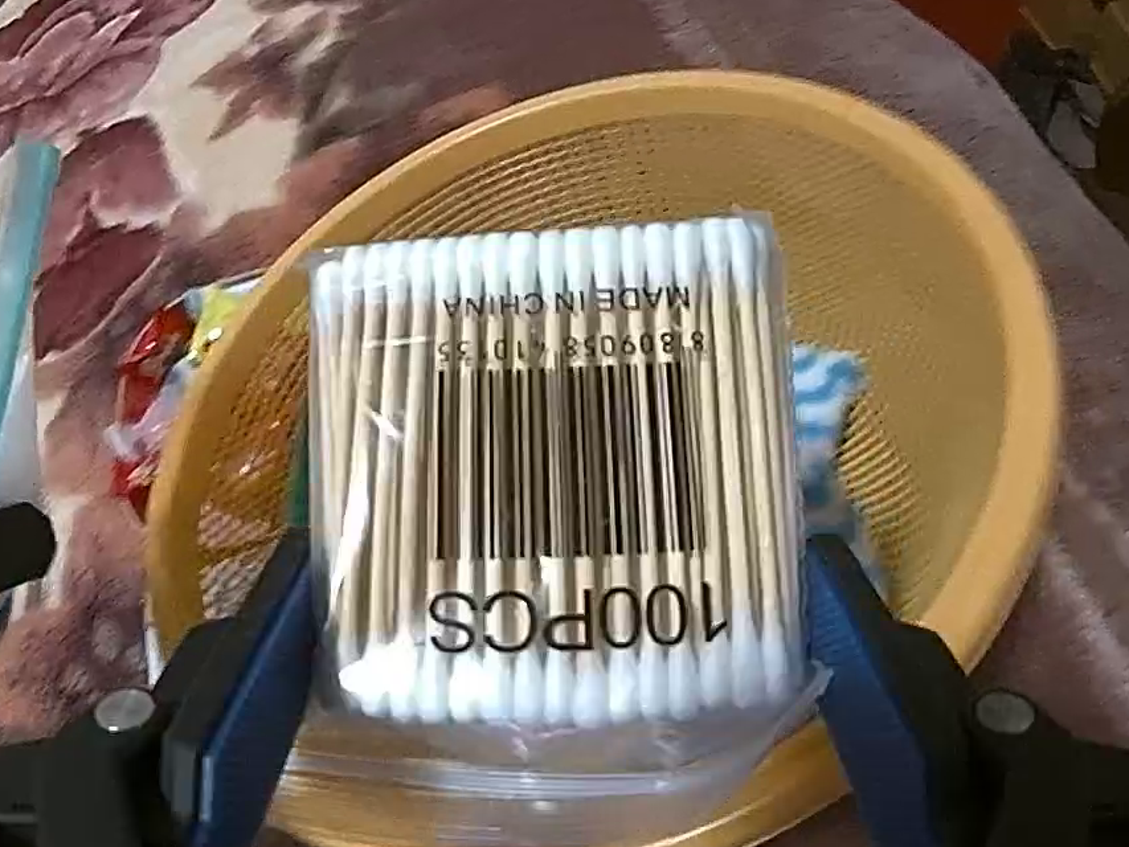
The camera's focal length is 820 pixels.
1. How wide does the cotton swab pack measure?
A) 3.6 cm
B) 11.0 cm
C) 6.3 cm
C)
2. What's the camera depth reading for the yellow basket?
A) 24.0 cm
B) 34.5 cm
A)
